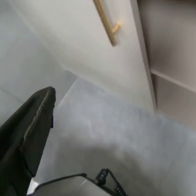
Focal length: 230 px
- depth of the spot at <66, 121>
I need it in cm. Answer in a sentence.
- The camera depth at the spot at <66, 121> is 104.6 cm.
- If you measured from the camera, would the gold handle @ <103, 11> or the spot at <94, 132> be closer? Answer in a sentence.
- In this photo, of the gold handle @ <103, 11> and the spot at <94, 132>, the one closer to the camera is the gold handle @ <103, 11>.
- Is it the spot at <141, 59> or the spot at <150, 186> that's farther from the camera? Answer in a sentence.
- In terms of distance to the camera, between the spot at <141, 59> and the spot at <150, 186> the larger belongs to the spot at <150, 186>.
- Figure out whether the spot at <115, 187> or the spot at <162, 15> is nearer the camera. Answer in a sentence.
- Depth-wise, of the spot at <162, 15> and the spot at <115, 187>, the nearer is the spot at <162, 15>.
